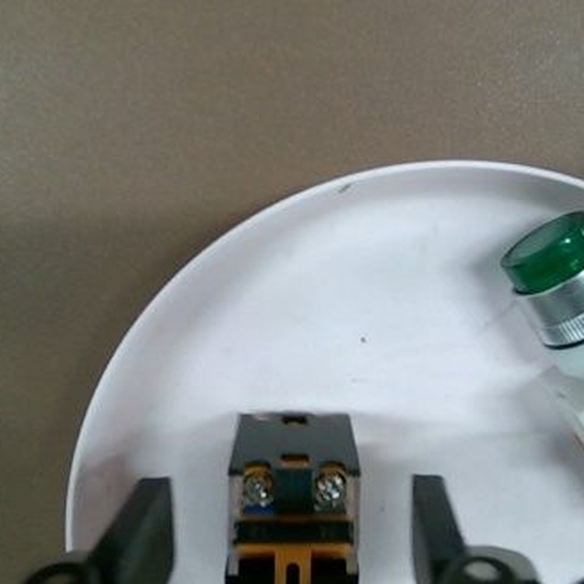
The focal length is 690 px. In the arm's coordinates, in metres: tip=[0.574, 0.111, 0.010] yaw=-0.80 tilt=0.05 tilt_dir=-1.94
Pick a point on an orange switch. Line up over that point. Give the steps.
Orange switch: pixel (293, 552)
Where the gripper would land: (292, 512)
Gap right in the picture ~ 0.001 m
Gap up in the picture ~ -0.002 m
Picture right, in the arm's axes = (cos(yaw), sin(yaw)) = (cos(-0.80), sin(-0.80)) = (0.697, -0.717)
Picture up, in the arm's axes = (-sin(yaw), cos(yaw)) = (0.717, 0.697)
Move = gap right * picture right + gap up * picture up = 0.001 * (0.697, -0.717) + (-0.002) * (0.717, 0.697) = (-0.001, -0.002) m
New position = tip + move = (0.574, 0.111) + (-0.001, -0.002) = (0.573, 0.109) m
Distance to move = sqrt((-0.001)**2 + (-0.002)**2) = 0.002 m
Already lined up (within 0.02 m)? 0.002 < 0.02, so yes
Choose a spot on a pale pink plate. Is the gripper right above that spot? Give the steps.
Pale pink plate: pixel (349, 290)
Where the gripper would land: (292, 512)
Gap right in the picture ~ 0.015 m
Gap up in the picture ~ 0.050 m
Picture right, in the arm's axes = (cos(yaw), sin(yaw)) = (cos(-0.80), sin(-0.80)) = (0.697, -0.717)
Picture up, in the arm's axes = (-sin(yaw), cos(yaw)) = (0.717, 0.697)
Move = gap right * picture right + gap up * picture up = 0.015 * (0.697, -0.717) + 0.050 * (0.717, 0.697) = (0.046, 0.024) m
New position = tip + move = (0.574, 0.111) + (0.046, 0.024) = (0.620, 0.135) m
Distance to move = sqrt(0.046**2 + 0.024**2) = 0.052 m
Lined up (within 0.02 m)? 0.052 >= 0.02, so no
